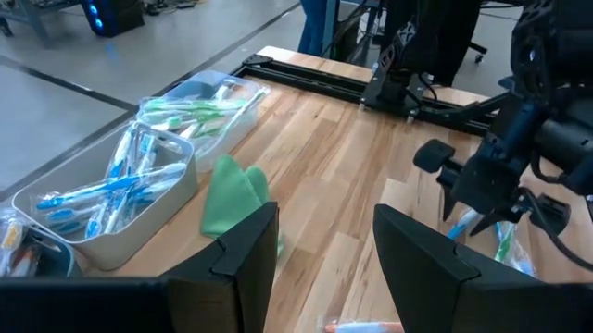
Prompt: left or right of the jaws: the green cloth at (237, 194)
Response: left

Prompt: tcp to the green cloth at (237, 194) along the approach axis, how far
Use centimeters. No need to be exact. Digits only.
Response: 32

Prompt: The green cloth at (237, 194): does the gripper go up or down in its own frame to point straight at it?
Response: down

